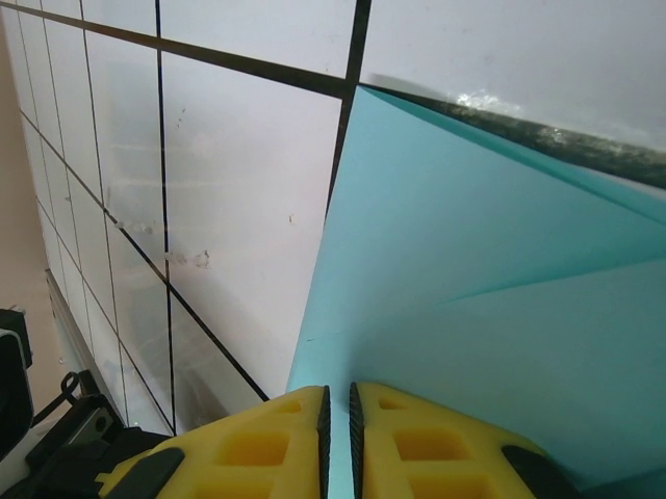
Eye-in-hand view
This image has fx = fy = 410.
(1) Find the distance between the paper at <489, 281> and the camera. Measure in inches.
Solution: 2.6
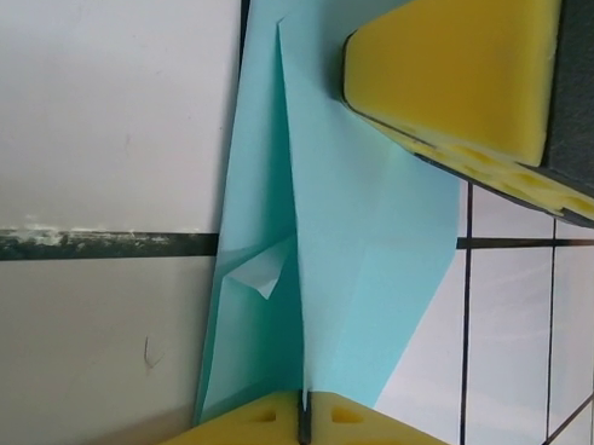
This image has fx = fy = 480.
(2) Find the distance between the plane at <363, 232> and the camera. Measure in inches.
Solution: 4.6
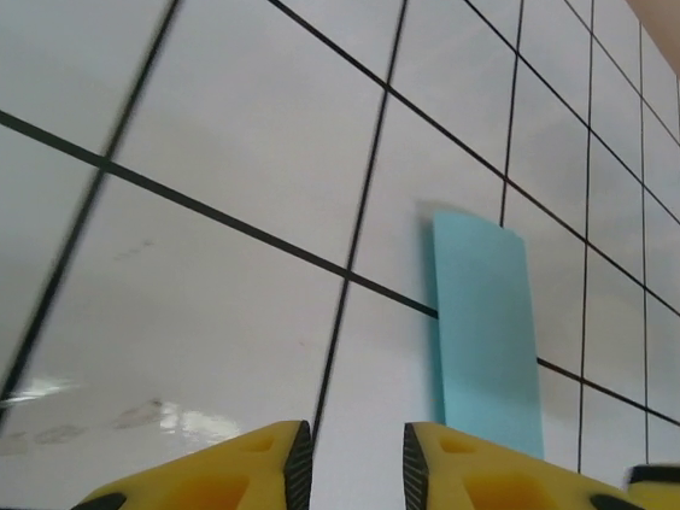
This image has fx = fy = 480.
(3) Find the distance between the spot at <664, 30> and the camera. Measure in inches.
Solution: 20.4
